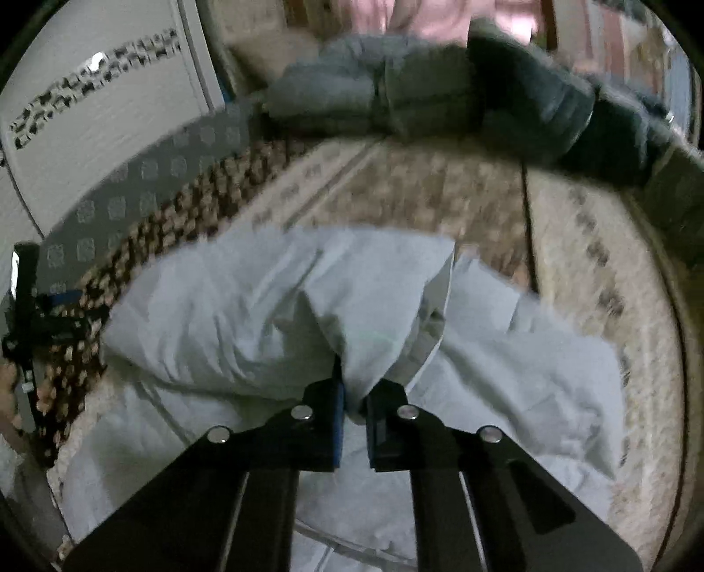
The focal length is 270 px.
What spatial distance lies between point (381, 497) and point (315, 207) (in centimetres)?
49.9

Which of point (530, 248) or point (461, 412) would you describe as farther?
point (530, 248)

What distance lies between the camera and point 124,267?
54.9 cm

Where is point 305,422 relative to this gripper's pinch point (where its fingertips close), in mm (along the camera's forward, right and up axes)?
(-56, -15, -3)

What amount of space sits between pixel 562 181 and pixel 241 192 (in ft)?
2.712

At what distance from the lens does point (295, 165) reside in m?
0.702

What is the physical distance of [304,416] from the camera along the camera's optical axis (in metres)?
0.075

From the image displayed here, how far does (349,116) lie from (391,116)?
14.4 centimetres

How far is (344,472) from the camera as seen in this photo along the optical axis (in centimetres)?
12.2

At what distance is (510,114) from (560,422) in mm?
680

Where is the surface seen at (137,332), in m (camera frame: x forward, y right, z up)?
(0.168, -0.176, -0.036)

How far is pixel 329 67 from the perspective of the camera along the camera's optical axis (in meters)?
0.746

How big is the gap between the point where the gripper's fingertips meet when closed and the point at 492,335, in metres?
0.114

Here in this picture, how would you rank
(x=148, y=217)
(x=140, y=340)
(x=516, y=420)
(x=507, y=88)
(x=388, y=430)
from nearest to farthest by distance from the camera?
(x=388, y=430), (x=516, y=420), (x=140, y=340), (x=507, y=88), (x=148, y=217)

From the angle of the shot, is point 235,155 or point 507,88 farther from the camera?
point 235,155

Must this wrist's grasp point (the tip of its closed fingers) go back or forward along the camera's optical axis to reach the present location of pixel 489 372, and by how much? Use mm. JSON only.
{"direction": "forward", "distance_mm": 28}

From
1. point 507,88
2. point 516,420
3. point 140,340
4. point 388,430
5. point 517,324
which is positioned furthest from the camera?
point 507,88

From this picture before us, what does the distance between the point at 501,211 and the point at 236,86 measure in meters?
1.620

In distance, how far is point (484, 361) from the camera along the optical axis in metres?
0.162

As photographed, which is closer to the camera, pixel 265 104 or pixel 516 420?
pixel 516 420

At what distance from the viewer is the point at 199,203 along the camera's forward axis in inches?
26.89

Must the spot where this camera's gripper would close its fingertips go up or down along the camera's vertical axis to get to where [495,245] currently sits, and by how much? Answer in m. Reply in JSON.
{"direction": "up", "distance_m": 0.101}

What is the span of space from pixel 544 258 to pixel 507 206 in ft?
0.438

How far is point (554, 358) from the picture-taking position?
155mm

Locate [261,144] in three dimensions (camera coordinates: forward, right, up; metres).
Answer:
(0.939, -0.368, 0.586)

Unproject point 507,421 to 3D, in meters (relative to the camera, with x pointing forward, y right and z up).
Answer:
(0.142, 0.102, -0.087)

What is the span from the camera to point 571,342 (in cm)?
16.6
